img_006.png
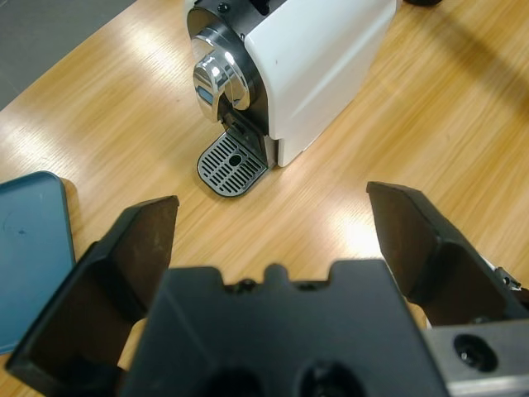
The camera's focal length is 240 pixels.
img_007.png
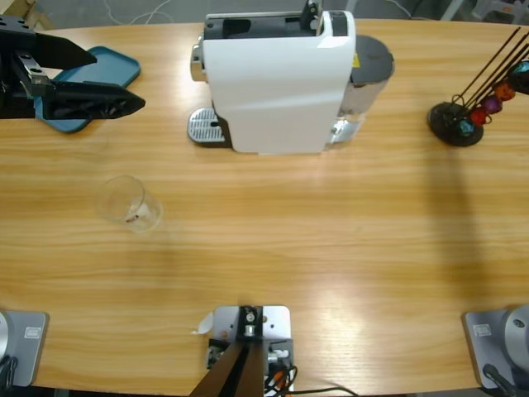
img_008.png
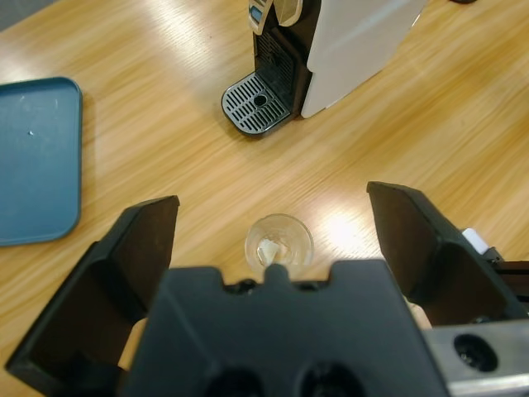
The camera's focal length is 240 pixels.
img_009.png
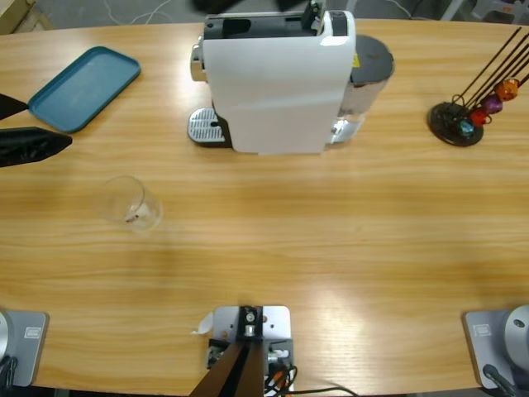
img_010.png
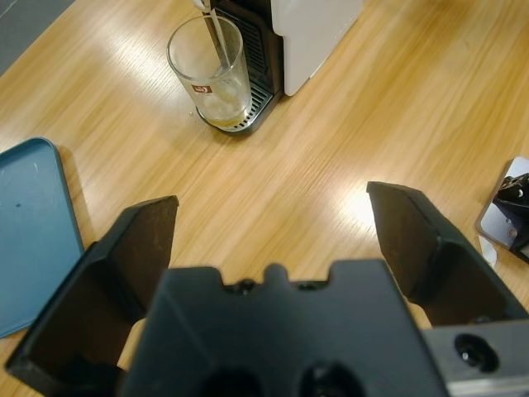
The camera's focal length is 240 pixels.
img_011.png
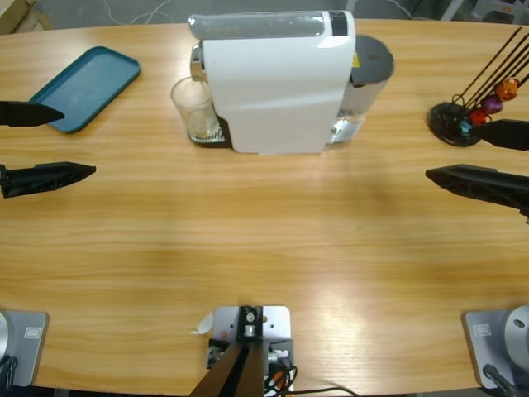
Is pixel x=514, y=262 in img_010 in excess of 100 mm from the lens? yes
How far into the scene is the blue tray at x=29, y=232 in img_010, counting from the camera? around 315 mm
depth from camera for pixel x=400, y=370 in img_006 around 41 mm
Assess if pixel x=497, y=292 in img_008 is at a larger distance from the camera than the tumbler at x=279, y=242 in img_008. no
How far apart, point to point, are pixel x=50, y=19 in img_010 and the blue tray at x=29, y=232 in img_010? around 1899 mm
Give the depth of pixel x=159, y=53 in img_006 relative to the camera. around 414 mm
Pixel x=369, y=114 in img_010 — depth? around 323 mm
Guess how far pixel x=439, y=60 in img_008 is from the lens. around 418 mm
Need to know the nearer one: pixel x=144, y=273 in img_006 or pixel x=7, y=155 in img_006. pixel x=144, y=273 in img_006
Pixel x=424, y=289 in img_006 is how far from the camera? around 83 mm
